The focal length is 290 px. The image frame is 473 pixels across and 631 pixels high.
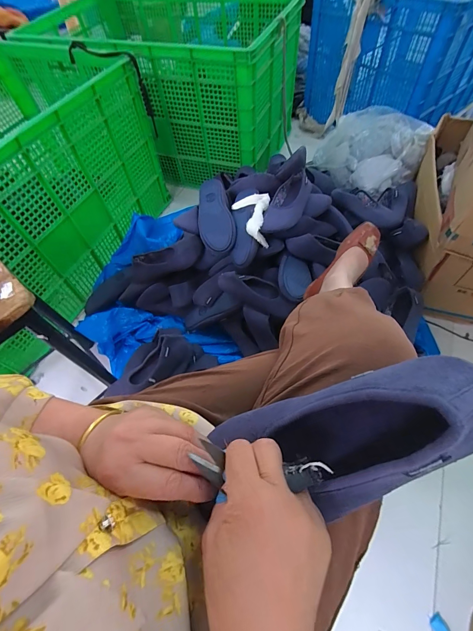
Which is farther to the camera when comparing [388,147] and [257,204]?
[388,147]

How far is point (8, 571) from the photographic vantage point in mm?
130

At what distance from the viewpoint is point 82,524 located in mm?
167

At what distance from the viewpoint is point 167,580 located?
196mm

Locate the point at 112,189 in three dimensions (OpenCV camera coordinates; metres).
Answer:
(-0.458, -0.464, 1.067)

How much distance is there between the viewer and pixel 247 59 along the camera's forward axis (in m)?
0.915

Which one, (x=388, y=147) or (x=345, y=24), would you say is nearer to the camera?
(x=388, y=147)

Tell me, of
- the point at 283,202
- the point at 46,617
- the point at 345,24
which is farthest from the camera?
the point at 345,24

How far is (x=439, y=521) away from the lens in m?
0.692

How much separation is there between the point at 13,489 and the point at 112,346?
806mm

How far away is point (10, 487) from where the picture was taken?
0.156 m

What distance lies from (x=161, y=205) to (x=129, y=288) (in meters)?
0.567

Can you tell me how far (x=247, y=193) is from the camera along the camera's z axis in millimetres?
869

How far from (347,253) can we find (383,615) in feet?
2.601

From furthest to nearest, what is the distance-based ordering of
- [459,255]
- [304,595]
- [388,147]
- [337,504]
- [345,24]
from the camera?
[345,24]
[388,147]
[459,255]
[337,504]
[304,595]

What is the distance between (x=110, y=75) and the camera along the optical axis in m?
0.917

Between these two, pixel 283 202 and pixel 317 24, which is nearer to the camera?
pixel 283 202

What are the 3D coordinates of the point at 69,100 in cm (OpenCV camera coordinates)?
(-46.2, -59.5, 80.2)

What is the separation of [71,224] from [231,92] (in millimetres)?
720

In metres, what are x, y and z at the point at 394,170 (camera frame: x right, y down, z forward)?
(0.617, -0.568, 1.135)

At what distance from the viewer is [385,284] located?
0.830 metres

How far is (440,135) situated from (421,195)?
0.906 feet

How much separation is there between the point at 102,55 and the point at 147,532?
1.370 m
